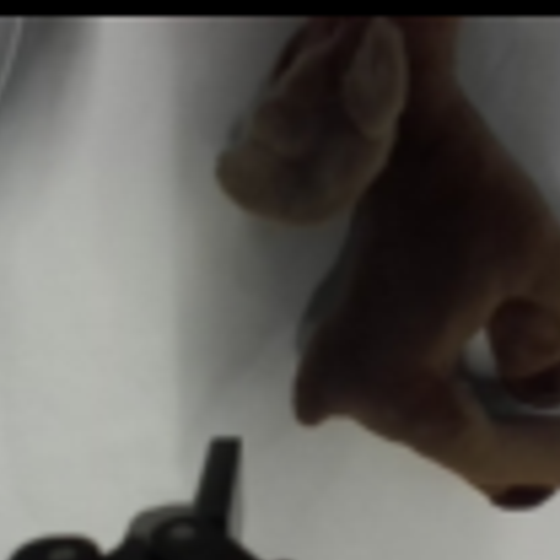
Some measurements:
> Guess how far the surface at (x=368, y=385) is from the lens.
0.214 m.
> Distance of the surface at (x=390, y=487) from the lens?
0.282 m.
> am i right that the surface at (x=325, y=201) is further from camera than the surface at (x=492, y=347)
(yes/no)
No.
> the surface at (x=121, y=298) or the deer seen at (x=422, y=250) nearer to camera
The deer seen at (x=422, y=250).
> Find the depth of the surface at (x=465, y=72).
0.235 m.
